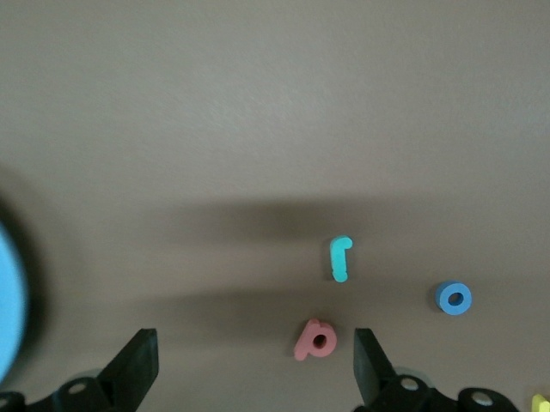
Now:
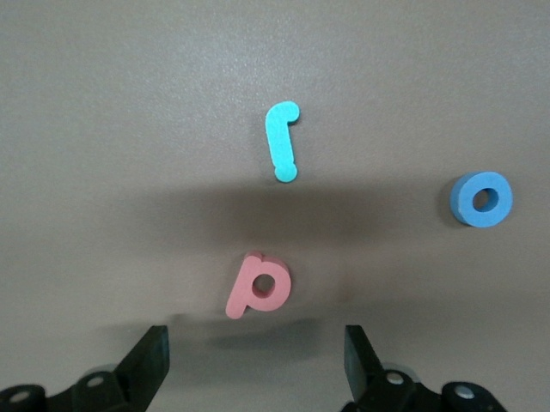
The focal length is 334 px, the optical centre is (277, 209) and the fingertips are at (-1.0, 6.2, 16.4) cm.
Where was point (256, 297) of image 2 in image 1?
[314, 347]
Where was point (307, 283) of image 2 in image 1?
[346, 341]
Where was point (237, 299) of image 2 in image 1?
[302, 349]
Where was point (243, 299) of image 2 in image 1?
[306, 348]
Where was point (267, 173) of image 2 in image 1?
[328, 275]
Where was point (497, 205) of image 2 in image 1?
[462, 303]
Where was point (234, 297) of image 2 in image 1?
[300, 347]
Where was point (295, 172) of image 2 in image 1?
[346, 277]
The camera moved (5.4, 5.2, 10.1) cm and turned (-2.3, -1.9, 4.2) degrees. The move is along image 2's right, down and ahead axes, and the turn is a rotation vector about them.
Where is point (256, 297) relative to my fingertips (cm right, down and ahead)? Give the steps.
Match in image 1: (314, 347)
Lens distortion: small
Corrected for the turn = (314, 347) rotated by (2.3, 1.9, -4.2) degrees = (334, 329)
Disparity in x = 334 - 256 = 78 px
Pixels from centre = 334 - 277 = 57 px
Depth = (focal length × move right - pixels from centre × move ahead) / disparity = (334 × 5.4 - 57 × 10.1) / 78 = (1803.6 - 575.7) / 78 = 1227.9 / 78 = 15.7 cm
Right of the camera = (x - centre x) × depth / focal length = (256 - 277) × 15.7 / 334 = -1.0 cm
Down from the camera = (y - centre y) × depth / focal length = (297 - 209) × 15.7 / 334 = 4.1 cm
Offset = (right, down, depth) - fingertips = (-1.0, 4.1, 15.7) - (-1.0, 6.2, 16.4) = (0.0, -2.1, -0.7) cm
Is that point where the fingertips would close? no
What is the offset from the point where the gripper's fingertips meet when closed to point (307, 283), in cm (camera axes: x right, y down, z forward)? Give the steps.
Match in image 1: (346, 341)
Lens distortion: small
Corrected for the turn = (346, 341) rotated by (2.3, 1.9, -4.2) degrees = (365, 321)
Disparity in x = 365 - 307 = 58 px
Pixels from centre = 365 - 277 = 88 px
Depth = (focal length × move right - pixels from centre × move ahead) / disparity = (334 × 5.4 - 88 × 10.1) / 58 = (1803.6 - 888.8) / 58 = 914.8 / 58 = 15.8 cm
Right of the camera = (x - centre x) × depth / focal length = (307 - 277) × 15.8 / 334 = 1.4 cm
Down from the camera = (y - centre y) × depth / focal length = (283 - 209) × 15.8 / 334 = 3.5 cm
Offset = (right, down, depth) - fingertips = (1.4, 3.5, 15.8) - (-1.0, 6.2, 16.4) = (2.4, -2.7, -0.6) cm
Is that point where the fingertips would close? no
